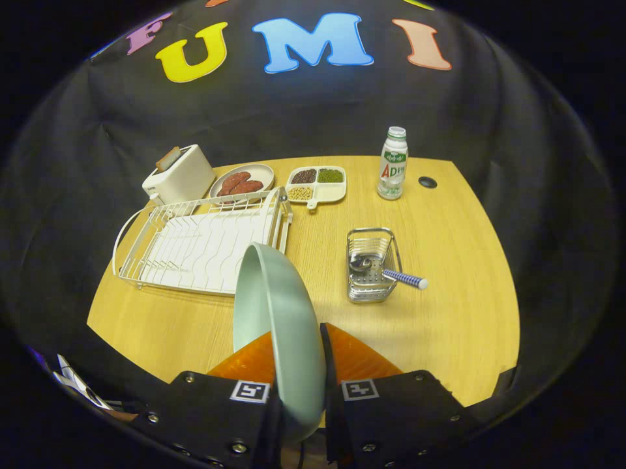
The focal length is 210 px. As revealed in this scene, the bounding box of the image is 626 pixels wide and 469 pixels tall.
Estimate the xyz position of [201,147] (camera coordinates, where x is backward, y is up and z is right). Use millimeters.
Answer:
(-730, 420, -455)

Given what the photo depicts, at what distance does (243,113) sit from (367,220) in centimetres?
61.5

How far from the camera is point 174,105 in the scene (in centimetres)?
54.1

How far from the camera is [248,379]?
6.9 cm

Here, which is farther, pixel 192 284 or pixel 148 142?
pixel 148 142

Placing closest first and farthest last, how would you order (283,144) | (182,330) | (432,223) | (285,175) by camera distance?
(182,330)
(432,223)
(285,175)
(283,144)

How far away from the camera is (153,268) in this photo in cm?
44.2

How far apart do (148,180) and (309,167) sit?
19.05 inches

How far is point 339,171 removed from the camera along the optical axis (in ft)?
1.905

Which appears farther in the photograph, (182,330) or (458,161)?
(458,161)

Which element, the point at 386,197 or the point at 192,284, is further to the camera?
the point at 386,197

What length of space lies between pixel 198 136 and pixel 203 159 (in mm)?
218

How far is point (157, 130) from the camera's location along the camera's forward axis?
60.9 cm

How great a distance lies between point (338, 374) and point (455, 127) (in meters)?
0.893

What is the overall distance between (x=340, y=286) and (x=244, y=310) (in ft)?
0.627

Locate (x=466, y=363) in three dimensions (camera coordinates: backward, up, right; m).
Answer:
(-0.214, -0.237, 0.256)

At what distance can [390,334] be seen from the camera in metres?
0.286

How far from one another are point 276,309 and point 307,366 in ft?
0.110

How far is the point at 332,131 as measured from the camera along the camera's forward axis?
679 mm

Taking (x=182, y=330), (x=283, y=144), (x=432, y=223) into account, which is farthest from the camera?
(x=283, y=144)

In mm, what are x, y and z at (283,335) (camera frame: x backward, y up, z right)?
(-81, -50, -12)

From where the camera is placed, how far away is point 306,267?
0.398 m

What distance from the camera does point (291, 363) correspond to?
0.072 m
